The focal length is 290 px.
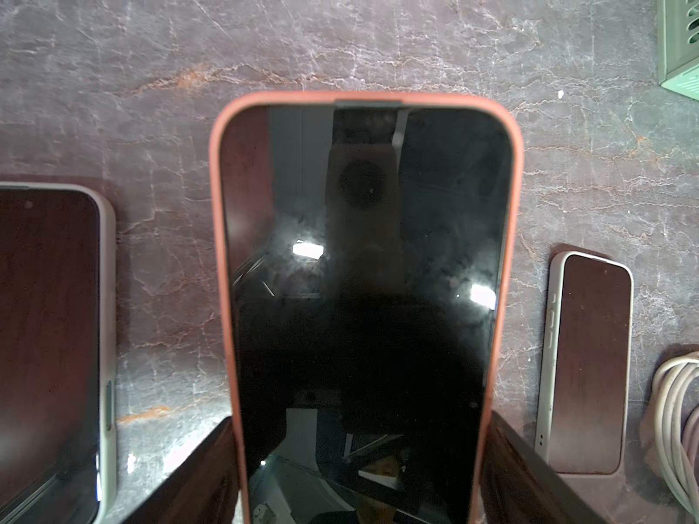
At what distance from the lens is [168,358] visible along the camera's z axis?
15.7cm

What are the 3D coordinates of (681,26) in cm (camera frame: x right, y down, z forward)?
(30.5, -20.2, 25.6)

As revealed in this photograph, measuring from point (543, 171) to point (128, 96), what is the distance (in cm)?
28.2

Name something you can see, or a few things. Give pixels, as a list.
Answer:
- pink-cased phone [361, 254]

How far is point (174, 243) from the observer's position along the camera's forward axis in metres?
0.162

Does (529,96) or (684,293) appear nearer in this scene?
(529,96)

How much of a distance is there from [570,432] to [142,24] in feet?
1.204

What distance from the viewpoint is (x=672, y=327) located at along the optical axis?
254 millimetres

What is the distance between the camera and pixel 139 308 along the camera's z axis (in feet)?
0.511

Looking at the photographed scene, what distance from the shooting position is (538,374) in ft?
0.707

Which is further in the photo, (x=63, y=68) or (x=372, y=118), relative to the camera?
(x=63, y=68)

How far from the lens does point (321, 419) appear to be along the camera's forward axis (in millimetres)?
82

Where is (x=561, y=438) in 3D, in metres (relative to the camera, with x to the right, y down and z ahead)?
(0.152, 0.118, 0.205)

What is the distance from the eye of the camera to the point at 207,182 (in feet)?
0.552

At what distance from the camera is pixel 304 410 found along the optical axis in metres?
0.082

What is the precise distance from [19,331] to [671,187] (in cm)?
47.9

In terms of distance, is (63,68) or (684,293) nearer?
(63,68)

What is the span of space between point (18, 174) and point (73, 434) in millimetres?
119
